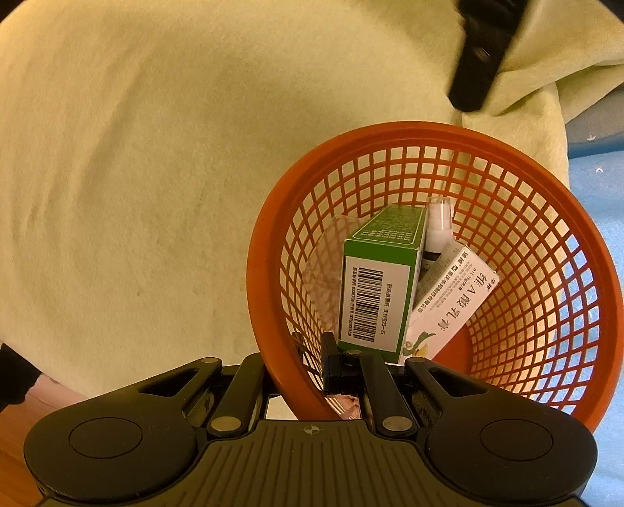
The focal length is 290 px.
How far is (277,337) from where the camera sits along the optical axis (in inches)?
3.59

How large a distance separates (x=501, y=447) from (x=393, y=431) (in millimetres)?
24

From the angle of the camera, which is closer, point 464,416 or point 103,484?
point 103,484

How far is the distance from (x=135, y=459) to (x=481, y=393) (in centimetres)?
8.1

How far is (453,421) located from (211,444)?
50 millimetres

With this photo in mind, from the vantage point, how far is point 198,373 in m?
0.07

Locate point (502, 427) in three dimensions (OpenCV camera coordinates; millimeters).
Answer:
(42, 33, 47)

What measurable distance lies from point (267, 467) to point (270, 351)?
0.155 ft

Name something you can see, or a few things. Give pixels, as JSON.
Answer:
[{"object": "tilted orange mesh basket", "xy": [273, 250]}, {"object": "green carton", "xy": [376, 289]}, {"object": "pale yellow blanket", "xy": [137, 176]}, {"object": "small white spray bottle", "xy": [439, 226]}, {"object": "white medicine box", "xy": [449, 300]}]

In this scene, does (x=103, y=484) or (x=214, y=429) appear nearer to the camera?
(x=103, y=484)

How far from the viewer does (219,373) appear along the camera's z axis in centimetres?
8.1

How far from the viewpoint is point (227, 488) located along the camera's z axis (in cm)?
3.7

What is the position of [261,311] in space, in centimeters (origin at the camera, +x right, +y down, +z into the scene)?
(-1.5, 1.2, 9.6)

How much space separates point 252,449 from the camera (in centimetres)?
4.7

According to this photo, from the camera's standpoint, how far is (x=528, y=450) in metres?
0.04

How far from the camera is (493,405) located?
0.06m

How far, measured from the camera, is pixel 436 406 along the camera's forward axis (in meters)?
0.06
